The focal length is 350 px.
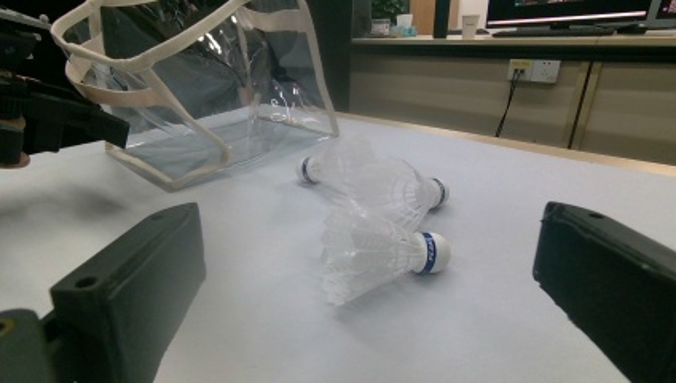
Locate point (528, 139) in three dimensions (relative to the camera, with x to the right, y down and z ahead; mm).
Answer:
(788, -215, 1413)

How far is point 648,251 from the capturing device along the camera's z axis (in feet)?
0.210

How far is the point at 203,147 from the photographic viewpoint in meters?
0.457

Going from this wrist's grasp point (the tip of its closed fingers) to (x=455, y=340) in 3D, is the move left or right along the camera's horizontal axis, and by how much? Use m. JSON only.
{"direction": "right", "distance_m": 0.052}

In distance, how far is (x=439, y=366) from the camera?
0.536 ft

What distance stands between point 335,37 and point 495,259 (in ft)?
4.217

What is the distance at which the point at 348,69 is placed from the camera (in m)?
1.450

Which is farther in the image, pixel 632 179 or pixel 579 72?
pixel 579 72

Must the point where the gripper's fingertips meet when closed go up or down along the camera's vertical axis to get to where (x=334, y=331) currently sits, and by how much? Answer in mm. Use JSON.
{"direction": "down", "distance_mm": 66}

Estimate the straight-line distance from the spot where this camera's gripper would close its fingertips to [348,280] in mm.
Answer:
78

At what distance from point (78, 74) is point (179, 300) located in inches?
14.09

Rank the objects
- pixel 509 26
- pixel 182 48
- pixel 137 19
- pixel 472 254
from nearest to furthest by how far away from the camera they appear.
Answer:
pixel 472 254, pixel 182 48, pixel 137 19, pixel 509 26

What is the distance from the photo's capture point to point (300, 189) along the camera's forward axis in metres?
0.347

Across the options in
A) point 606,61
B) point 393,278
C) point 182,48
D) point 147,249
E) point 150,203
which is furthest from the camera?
point 606,61

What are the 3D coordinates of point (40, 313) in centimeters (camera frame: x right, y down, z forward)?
(-17.7, 7.3, 20.5)

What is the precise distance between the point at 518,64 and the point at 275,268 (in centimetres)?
142.4

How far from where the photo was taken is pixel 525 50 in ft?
4.249

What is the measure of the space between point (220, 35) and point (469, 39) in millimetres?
1343

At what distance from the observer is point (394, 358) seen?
168 millimetres

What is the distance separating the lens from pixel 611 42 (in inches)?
44.52

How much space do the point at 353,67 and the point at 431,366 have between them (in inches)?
71.22

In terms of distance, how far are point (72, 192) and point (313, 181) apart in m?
0.252

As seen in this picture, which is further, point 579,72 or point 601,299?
point 579,72

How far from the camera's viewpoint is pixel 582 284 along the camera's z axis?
74 millimetres

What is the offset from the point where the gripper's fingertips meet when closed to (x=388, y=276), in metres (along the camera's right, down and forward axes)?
(0.020, 0.040, 0.085)

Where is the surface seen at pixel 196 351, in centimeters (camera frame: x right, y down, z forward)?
(-7.1, 8.2, 17.6)

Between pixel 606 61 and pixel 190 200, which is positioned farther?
pixel 606 61
